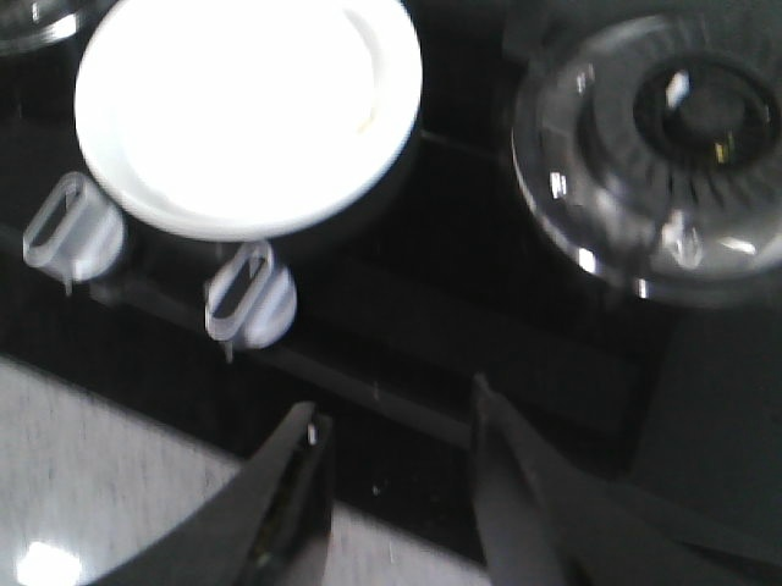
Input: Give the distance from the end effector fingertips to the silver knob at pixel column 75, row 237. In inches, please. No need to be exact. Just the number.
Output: 9
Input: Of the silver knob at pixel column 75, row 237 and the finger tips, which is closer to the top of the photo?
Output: the silver knob at pixel column 75, row 237
